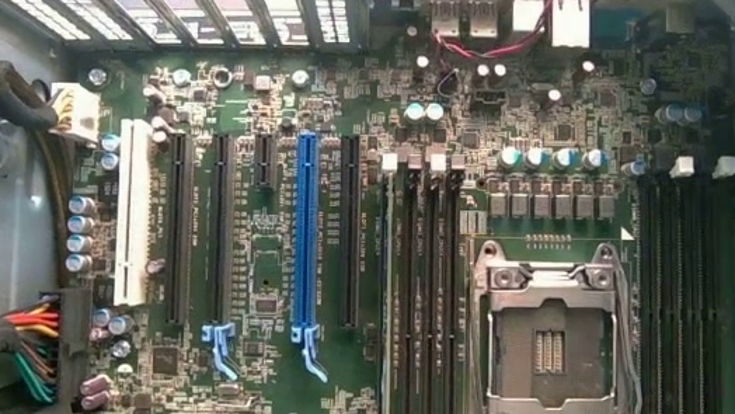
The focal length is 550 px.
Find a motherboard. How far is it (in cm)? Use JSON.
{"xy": [338, 253], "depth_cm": 26.7}
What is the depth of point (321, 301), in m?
0.266
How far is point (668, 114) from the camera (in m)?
0.264
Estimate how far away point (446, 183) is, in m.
0.264
